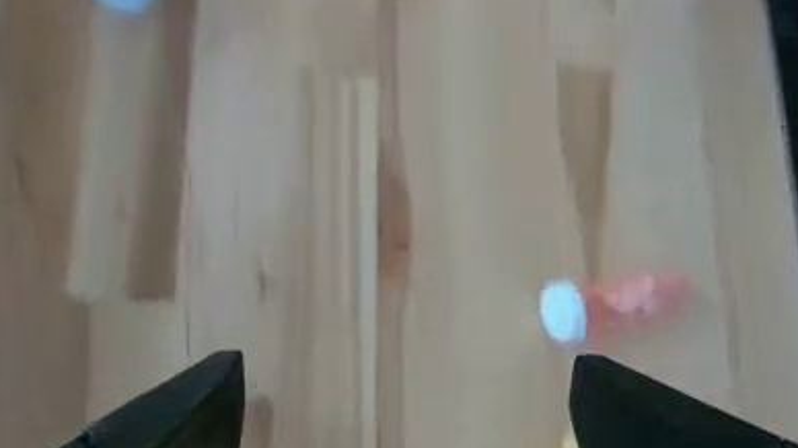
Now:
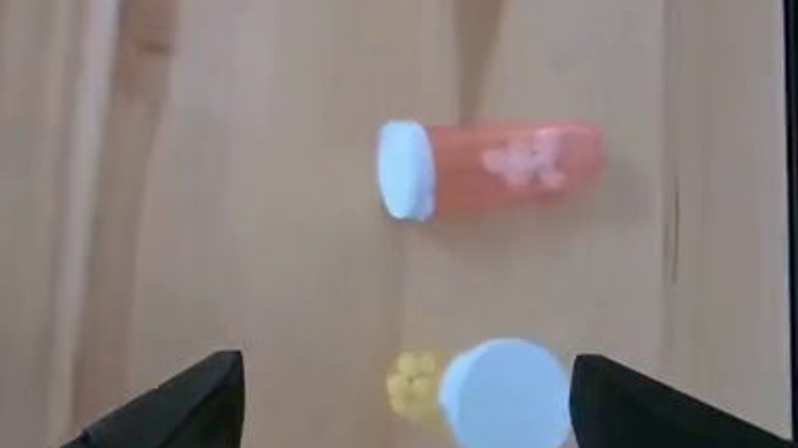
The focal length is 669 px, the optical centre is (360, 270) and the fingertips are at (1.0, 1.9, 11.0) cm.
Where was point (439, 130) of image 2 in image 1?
[582, 283]
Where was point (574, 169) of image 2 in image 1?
[667, 301]
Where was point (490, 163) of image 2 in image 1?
[612, 302]
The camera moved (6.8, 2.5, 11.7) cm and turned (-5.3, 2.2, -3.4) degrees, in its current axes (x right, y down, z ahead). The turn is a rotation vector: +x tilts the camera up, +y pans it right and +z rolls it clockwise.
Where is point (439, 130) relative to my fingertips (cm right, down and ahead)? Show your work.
In image 1: (582, 283)
Lens distortion: small
With the camera's turn undone = (582, 283) rotated by (5.3, -2.2, 3.4) degrees = (555, 234)
Disparity in x = 555 − 439 = 116 px
Pixels from centre = 555 − 360 = 195 px
Depth = (focal length × move right − pixels from centre × move ahead) ÷ disparity = (669 × 6.8 − 195 × 11.7) ÷ 116 = (4549.2 − 2281.5) ÷ 116 = 2267.7 ÷ 116 = 19.5 cm
Right of the camera = (x − centre x) × depth ÷ focal length = (439 − 360) × 19.5 ÷ 669 = 2.3 cm
Down from the camera = (y − centre y) × depth ÷ focal length = (130 − 270) × 19.5 ÷ 669 = -4.1 cm
Offset = (right, down, depth) − fingertips = (2.3, -4.1, 19.5) − (1.0, 1.9, 11.0) = (1.3, -6.0, 8.5) cm
Between the fingers? no
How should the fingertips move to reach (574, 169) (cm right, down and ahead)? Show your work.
In image 1: (667, 301)
Lens distortion: small
With the camera's turn undone = (667, 301) rotated by (5.3, -2.2, 3.4) degrees = (636, 256)
Disparity in y = 256 − 169 = 87 px
Pixels from centre = 256 − 270 = -14 px
Depth = (focal length × move down − pixels from centre × move ahead) ÷ disparity = (669 × 2.5 − (-14) × 11.7) ÷ 87 = (1672.5 − (-163.8)) ÷ 87 = 1836.3 ÷ 87 = 21.1 cm
Right of the camera = (x − centre x) × depth ÷ focal length = (574 − 360) × 21.1 ÷ 669 = 6.7 cm
Down from the camera = (y − centre y) × depth ÷ focal length = (169 − 270) × 21.1 ÷ 669 = -3.2 cm
Offset = (right, down, depth) − fingertips = (6.7, -3.2, 21.1) − (1.0, 1.9, 11.0) = (5.7, -5.1, 10.1) cm
Between the fingers? no
